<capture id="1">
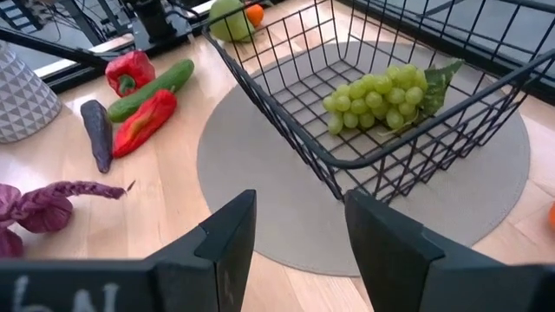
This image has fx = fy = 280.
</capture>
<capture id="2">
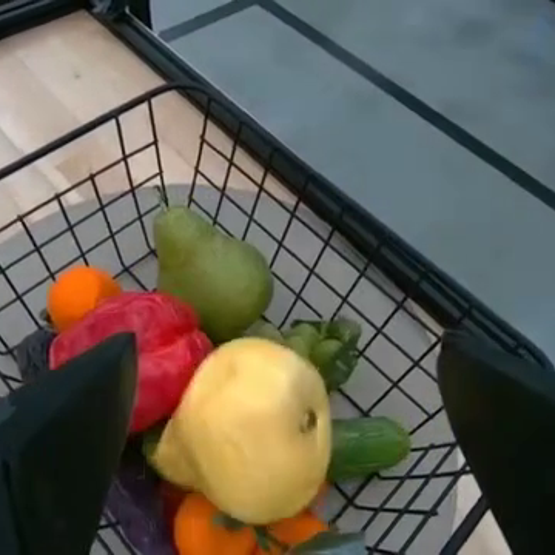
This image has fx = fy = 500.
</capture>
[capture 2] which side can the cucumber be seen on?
right
